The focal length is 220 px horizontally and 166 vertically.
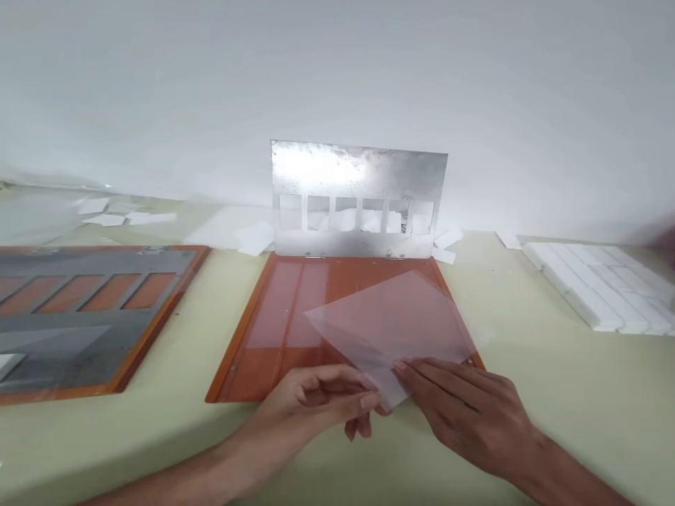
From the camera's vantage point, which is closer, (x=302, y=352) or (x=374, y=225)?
(x=302, y=352)

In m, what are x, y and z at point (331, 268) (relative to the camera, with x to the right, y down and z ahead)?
(-0.008, 0.035, 0.391)

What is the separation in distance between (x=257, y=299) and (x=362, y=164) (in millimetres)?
320

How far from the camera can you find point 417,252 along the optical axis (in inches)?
15.92

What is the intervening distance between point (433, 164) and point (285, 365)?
0.438 metres

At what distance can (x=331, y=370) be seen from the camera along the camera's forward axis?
0.716ft

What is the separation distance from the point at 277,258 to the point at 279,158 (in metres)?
0.215

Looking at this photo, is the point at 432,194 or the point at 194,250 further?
the point at 194,250

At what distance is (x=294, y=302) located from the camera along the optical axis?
33.6 centimetres

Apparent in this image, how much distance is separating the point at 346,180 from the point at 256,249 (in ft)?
0.735

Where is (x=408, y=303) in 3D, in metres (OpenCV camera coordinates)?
(0.108, 0.100, 0.324)

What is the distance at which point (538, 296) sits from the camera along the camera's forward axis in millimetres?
358

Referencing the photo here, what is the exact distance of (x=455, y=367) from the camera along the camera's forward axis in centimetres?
20.3

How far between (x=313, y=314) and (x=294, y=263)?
132 mm

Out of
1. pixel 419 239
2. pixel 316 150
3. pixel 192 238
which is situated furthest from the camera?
pixel 192 238

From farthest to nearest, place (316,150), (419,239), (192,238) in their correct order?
(192,238), (419,239), (316,150)

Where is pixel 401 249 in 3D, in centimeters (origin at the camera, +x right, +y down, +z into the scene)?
(12.1, -0.8, 40.2)

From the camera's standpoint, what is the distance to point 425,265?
39.7 centimetres

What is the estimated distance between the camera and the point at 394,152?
0.349 meters

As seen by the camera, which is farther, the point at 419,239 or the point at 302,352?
the point at 419,239

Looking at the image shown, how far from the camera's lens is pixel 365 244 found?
40.2cm

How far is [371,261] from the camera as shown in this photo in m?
0.407

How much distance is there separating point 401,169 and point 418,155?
0.040 metres
